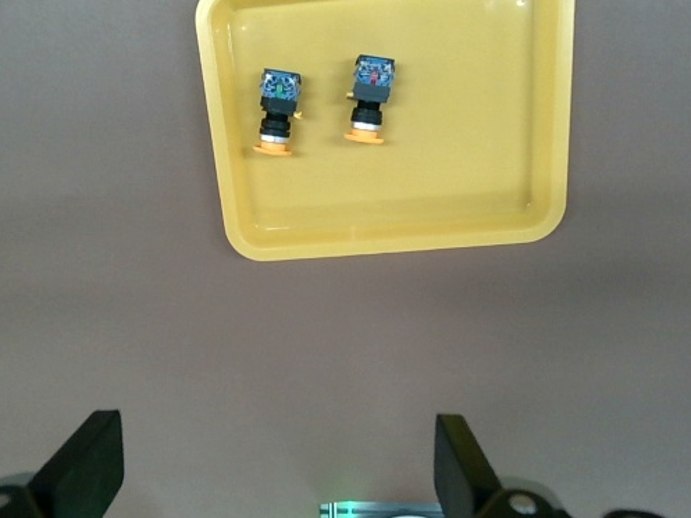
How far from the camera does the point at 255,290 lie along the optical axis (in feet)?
1.909

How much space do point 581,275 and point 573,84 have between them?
19.7 cm

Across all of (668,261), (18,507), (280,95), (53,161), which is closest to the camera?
(18,507)

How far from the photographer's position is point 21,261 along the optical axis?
1.869ft

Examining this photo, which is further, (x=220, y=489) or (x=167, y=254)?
(x=220, y=489)

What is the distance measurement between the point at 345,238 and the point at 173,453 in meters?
0.349

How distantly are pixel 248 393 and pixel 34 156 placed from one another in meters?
0.346

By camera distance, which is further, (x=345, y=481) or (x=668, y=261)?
(x=345, y=481)

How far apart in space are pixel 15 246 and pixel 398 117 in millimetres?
429

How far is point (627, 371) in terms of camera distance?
614 mm

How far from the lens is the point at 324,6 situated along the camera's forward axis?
487 mm

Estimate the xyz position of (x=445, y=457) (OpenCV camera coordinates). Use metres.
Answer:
(0.025, 0.050, 0.140)

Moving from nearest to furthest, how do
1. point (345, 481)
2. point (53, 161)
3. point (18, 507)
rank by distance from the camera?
1. point (18, 507)
2. point (53, 161)
3. point (345, 481)

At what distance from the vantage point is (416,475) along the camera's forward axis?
0.663 m

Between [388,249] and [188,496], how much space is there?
0.412 meters

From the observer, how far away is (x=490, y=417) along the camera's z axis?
63.4 centimetres

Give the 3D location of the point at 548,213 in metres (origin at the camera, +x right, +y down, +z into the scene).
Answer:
(0.195, -0.045, 0.525)

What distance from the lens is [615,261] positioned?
0.571m

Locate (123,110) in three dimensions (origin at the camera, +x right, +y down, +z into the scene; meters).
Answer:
(-0.221, -0.148, 0.517)

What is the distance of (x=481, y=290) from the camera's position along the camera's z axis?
58.2 cm

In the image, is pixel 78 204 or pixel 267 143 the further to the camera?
pixel 78 204

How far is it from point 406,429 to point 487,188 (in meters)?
0.296

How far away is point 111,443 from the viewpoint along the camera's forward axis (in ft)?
0.468
